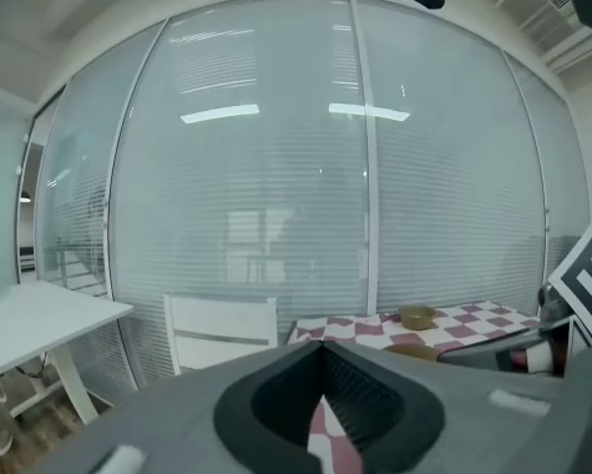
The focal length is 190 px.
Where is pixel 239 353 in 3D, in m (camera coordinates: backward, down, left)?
(-0.448, 0.309, 0.157)

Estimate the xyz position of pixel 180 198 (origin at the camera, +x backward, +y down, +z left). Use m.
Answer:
(-0.592, -0.130, 0.394)

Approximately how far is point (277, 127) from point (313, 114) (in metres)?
0.129

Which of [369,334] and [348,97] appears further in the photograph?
[348,97]

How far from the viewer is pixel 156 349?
59.3cm

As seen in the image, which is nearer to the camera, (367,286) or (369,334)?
(369,334)

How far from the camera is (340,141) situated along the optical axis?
564mm

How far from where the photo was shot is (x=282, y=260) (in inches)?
22.53

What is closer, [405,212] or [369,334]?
[369,334]

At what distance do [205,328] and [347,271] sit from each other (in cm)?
44.7

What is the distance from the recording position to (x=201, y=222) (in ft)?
1.926

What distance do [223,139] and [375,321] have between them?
76.1 cm

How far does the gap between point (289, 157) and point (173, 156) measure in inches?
16.47

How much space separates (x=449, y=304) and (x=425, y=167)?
20.32 inches

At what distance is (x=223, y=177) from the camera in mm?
584

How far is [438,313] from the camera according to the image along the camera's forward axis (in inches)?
19.41

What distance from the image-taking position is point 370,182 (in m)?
0.551

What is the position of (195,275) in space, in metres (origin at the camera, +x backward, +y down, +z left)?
(-0.586, 0.122, 0.336)

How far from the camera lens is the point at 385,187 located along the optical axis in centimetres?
56.3

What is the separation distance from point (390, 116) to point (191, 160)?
27.98 inches

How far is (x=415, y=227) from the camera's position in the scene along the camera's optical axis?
55.5 cm
